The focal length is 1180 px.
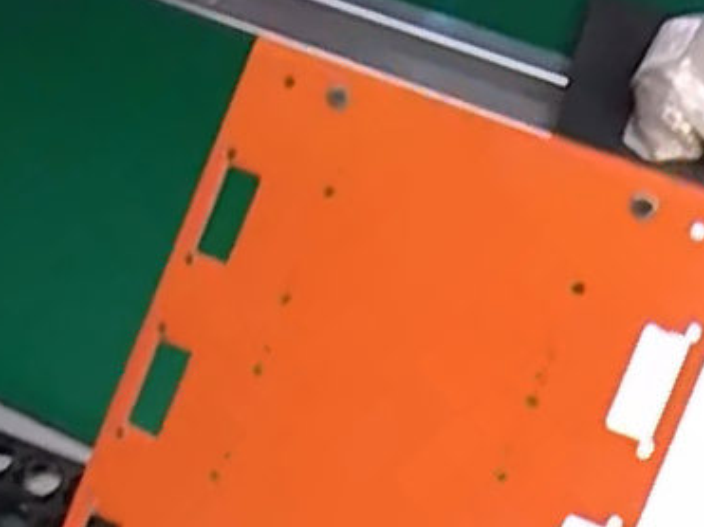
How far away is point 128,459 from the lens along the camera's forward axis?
0.369 m

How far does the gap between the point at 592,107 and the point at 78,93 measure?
0.497 m

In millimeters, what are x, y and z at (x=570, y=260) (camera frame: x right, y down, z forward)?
(64, -1, 358)

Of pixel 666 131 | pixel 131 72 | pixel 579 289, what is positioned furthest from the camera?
pixel 131 72

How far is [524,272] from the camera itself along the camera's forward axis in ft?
1.186

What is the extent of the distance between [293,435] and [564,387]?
0.083 metres

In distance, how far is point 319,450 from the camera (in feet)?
1.199

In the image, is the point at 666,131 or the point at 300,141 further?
the point at 666,131

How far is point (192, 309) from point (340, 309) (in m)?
0.047

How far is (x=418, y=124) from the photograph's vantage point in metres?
0.368

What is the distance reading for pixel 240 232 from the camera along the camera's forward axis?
1.229ft

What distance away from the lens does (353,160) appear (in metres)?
0.369

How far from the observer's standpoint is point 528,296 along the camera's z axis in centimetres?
36.0

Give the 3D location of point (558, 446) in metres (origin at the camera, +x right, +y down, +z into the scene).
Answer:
(0.060, 0.054, 0.356)

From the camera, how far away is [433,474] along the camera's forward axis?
36.0 centimetres

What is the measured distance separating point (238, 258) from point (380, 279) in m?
0.045

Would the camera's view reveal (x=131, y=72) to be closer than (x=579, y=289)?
No

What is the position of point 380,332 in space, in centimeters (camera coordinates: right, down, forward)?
(0.9, 2.1, 36.6)

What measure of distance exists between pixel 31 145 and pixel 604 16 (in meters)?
0.568

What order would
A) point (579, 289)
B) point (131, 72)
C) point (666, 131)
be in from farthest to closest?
1. point (131, 72)
2. point (666, 131)
3. point (579, 289)

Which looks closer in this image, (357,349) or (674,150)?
(357,349)

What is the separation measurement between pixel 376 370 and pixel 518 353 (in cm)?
4.3

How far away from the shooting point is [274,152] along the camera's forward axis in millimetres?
372
